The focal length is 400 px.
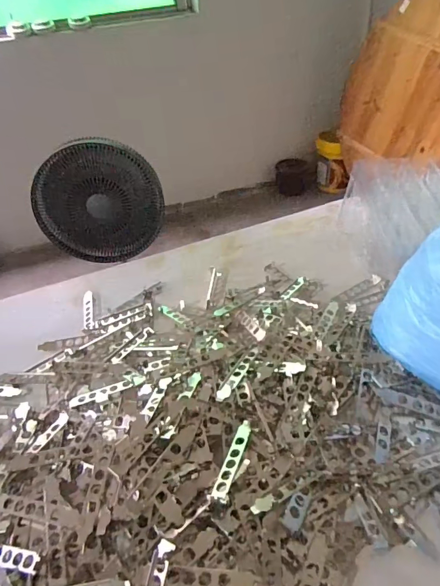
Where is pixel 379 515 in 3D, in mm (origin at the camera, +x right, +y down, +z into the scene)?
(175, 244, 443)

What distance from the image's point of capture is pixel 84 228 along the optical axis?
1.151 m

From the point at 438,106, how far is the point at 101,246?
193.6cm

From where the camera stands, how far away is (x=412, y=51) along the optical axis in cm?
215.2

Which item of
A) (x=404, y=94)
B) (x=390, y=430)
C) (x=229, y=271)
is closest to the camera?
(x=390, y=430)

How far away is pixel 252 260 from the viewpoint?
0.864 metres

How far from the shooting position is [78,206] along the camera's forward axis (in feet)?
3.659

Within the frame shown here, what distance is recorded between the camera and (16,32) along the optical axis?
2.144m

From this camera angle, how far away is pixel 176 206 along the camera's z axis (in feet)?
8.767

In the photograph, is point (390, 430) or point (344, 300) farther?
point (344, 300)

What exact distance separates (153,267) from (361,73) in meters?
2.243

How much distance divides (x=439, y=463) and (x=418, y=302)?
19.2 centimetres

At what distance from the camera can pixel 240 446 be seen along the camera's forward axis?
494 mm

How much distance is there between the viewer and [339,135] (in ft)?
8.833

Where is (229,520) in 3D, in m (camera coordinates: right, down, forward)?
(0.010, 0.248, 0.441)

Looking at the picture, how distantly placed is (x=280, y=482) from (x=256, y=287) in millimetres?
377

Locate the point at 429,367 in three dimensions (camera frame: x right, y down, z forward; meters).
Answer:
(0.275, 0.099, 0.531)

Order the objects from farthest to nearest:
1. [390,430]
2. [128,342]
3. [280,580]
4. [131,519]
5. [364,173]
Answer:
[364,173]
[128,342]
[390,430]
[131,519]
[280,580]

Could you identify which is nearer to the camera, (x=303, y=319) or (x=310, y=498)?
(x=310, y=498)

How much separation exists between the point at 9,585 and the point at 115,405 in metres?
0.231

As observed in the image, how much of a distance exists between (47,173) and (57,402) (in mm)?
683

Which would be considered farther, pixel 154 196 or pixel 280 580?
pixel 154 196

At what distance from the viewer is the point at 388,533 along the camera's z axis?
16.94 inches
